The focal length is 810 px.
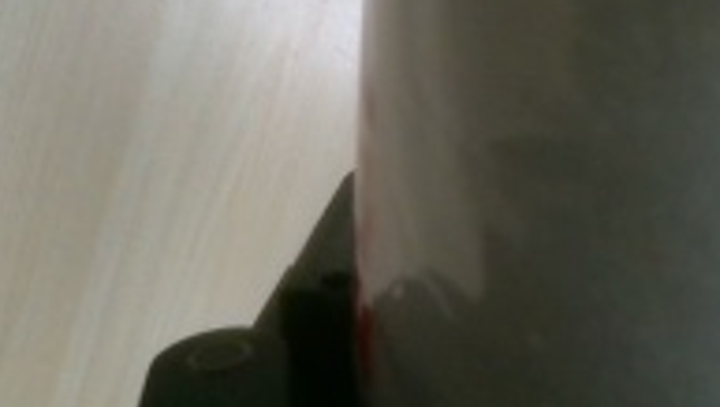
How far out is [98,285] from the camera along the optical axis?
258 mm

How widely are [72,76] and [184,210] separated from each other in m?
0.075

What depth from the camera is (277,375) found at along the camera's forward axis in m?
0.073

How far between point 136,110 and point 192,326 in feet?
0.324

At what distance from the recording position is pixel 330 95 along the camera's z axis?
345 millimetres

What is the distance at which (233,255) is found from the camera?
32.3cm

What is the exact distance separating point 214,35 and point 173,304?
3.75 inches

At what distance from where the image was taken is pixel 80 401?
0.888 ft

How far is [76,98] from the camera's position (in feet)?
0.729

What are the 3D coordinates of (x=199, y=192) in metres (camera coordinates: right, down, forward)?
(-0.052, -0.004, 0.287)

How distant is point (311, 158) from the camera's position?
0.352 m

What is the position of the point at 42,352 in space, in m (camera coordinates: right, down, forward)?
(-0.085, 0.041, 0.248)

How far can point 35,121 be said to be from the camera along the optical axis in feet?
0.702

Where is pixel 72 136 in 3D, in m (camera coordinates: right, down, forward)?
(-0.072, -0.018, 0.226)

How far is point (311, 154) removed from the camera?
0.351 meters
